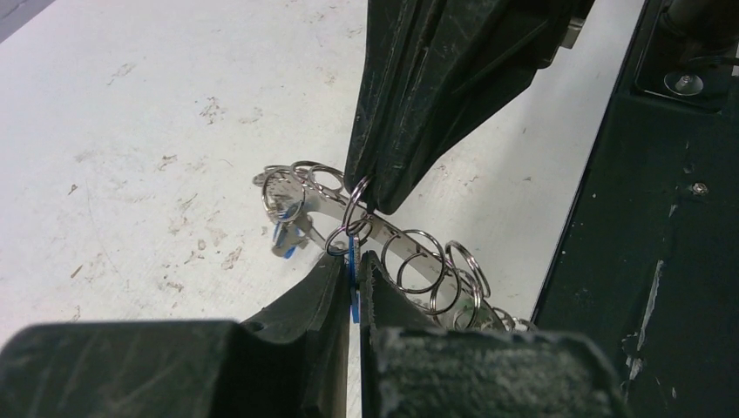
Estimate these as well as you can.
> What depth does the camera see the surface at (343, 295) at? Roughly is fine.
11 cm
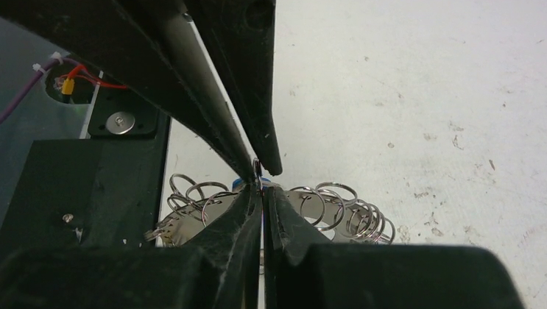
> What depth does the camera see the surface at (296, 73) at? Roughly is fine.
40 cm
